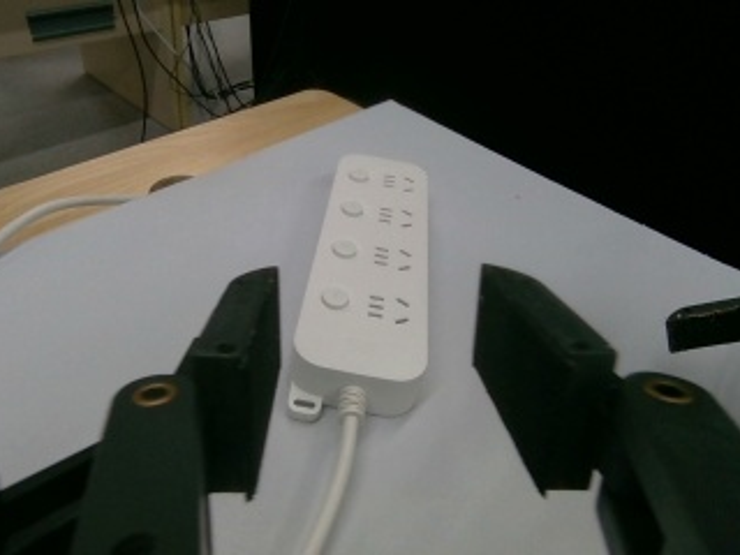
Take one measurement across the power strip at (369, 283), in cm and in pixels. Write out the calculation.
Actual size ≈ 6.7 cm
Opposite edges: (310, 269), (427, 297)
Size in pixels = √((427 − 310)² + (297 − 269)²) = 120 px
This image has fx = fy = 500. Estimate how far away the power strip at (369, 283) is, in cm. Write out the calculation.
Depth = focal length × actual size / size in pixels = 500 × 6.7 / 120 = 27.9 cm
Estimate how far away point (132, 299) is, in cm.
29.2
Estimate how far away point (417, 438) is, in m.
0.249
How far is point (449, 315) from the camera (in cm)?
31.2
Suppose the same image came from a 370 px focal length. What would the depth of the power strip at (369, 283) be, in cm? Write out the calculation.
Depth = focal length × actual size / size in pixels = 370 × 6.7 / 120 = 20.7 cm
